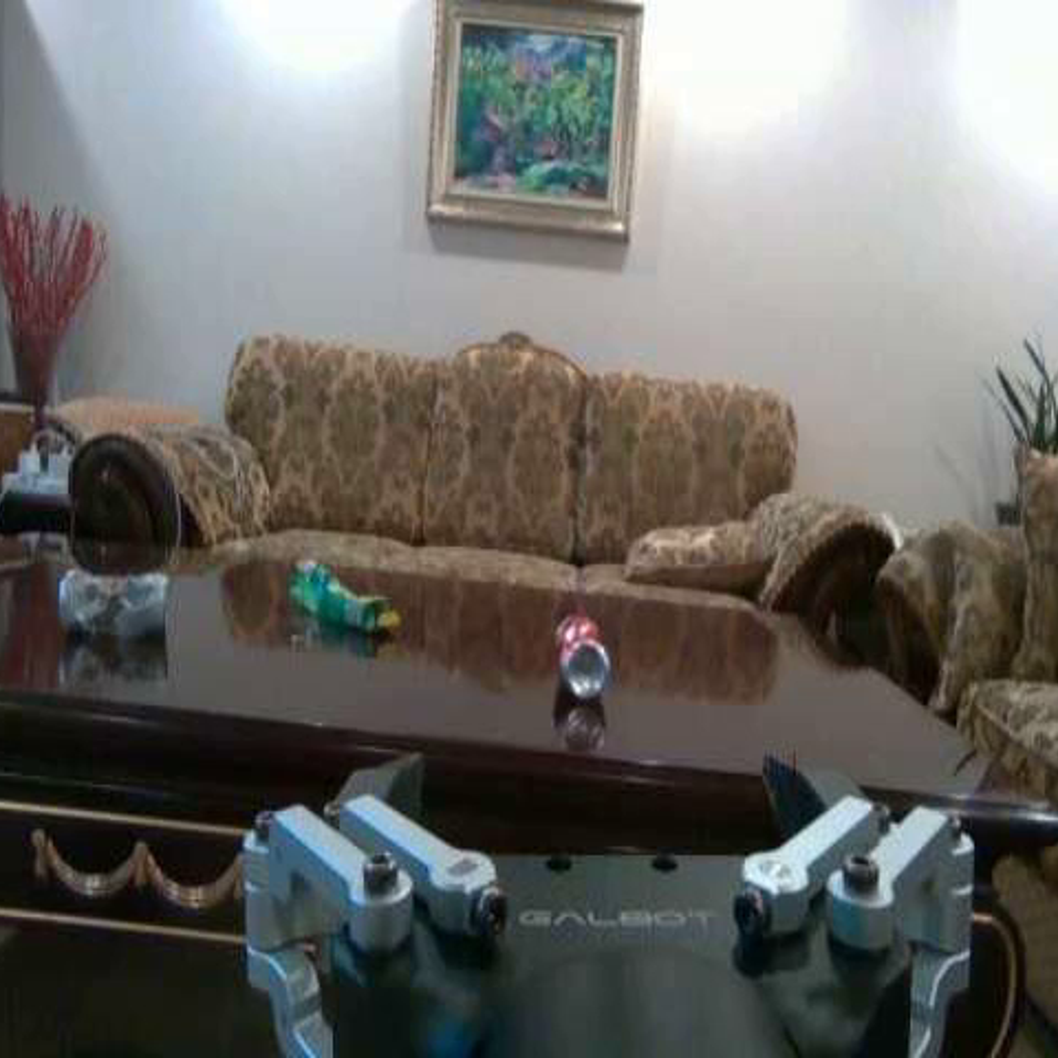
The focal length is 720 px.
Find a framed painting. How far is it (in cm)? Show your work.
Location: (534, 76)
Edge pixels: (433, 109), (636, 120)
Apparent size = √((636 − 433)² + (120 − 109)²) = 203 px
True size ≈ 78.7 cm
Distance = focal length × true size ÷ apparent size = 720 × 78.7 ÷ 203 = 279.1 cm
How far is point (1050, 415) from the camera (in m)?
2.56
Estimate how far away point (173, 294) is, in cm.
286.0
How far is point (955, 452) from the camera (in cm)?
281.6
